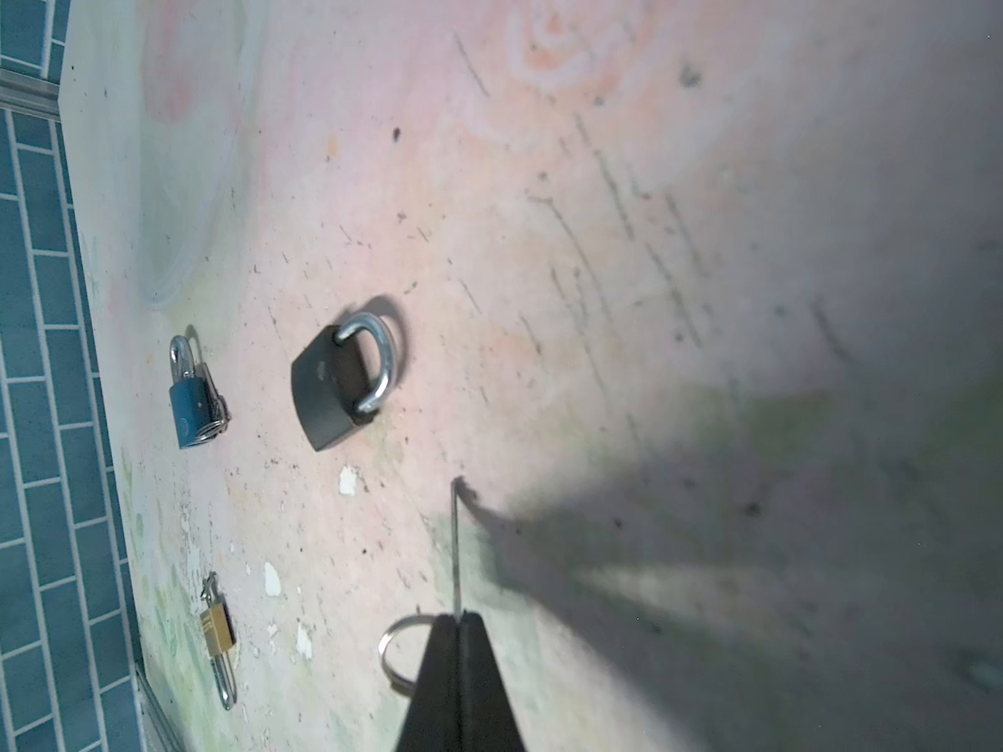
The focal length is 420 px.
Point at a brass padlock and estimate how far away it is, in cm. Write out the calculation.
Position in the image: (215, 625)
Endpoints: (204, 581), (235, 702)
Apparent size = √((235 - 204)² + (702 - 581)²) = 125 px
Real size ≈ 8.1 cm
Distance = focal length · real size / apparent size = 420 · 8.1 / 125 = 27.2 cm
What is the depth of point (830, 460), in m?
0.062
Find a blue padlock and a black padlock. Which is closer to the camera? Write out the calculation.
Blue padlock: pixel (199, 411), depth ≈ 24.1 cm
Black padlock: pixel (336, 395), depth ≈ 12.9 cm
Comparison: 12.9 < 24.1
Closer to the camera: black padlock
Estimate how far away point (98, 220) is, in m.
0.432
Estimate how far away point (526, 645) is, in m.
0.105
